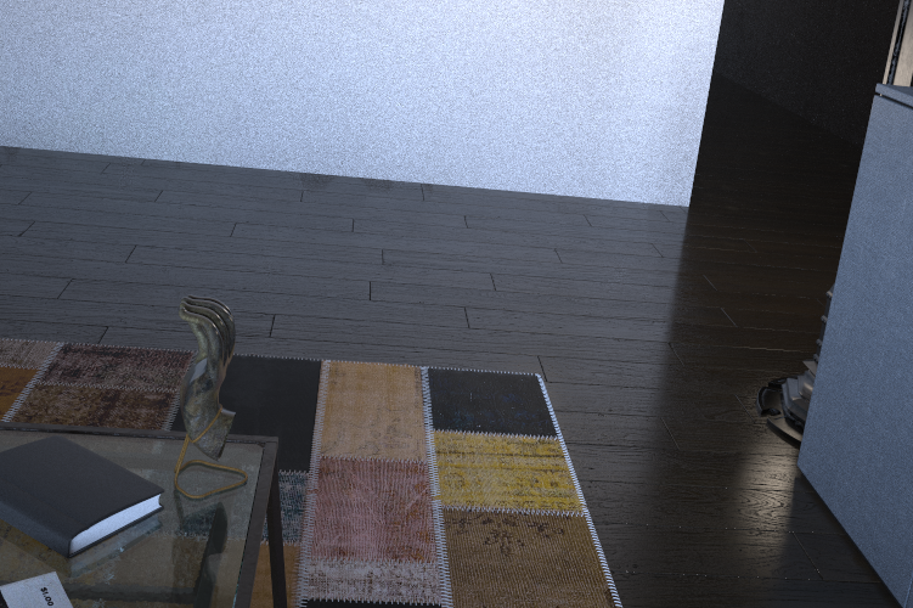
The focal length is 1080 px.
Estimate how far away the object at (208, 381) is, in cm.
121.7
